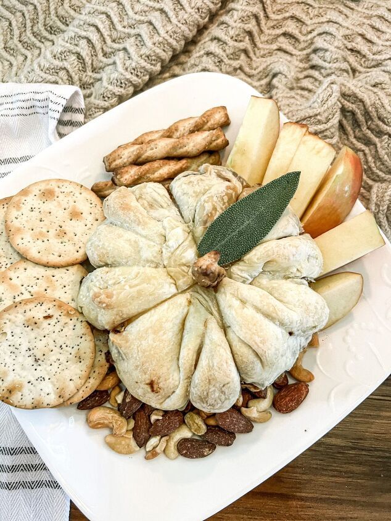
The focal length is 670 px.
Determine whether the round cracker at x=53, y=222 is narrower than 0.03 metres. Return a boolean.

False

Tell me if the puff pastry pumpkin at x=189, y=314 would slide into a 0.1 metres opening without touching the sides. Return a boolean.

False

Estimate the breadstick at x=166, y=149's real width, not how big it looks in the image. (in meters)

About 0.012 metres.

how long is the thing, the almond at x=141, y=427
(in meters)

About 0.023 metres.

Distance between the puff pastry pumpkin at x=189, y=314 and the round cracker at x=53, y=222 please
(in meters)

About 0.108 metres.

